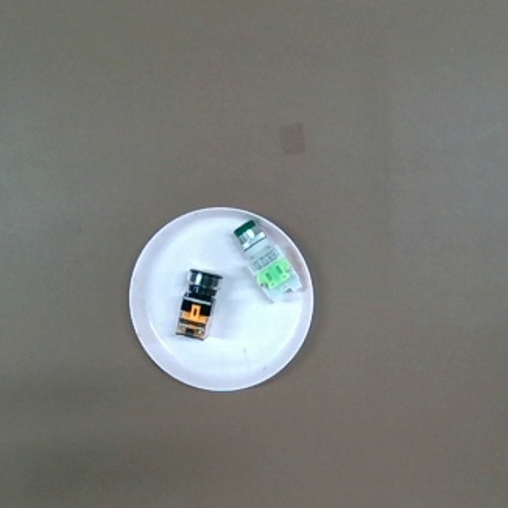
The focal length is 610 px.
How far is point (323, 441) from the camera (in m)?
0.634
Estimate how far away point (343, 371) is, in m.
0.627
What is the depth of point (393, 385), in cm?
62.8
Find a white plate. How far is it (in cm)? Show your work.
Location: (256, 332)
Endpoints: (130, 299), (312, 299)
Size in the image = 312 - 130 = 182 px
True size: about 18.4 cm
Depth = focal length * true size / size in the image = 610 * 18.4 / 182 = 61.7 cm
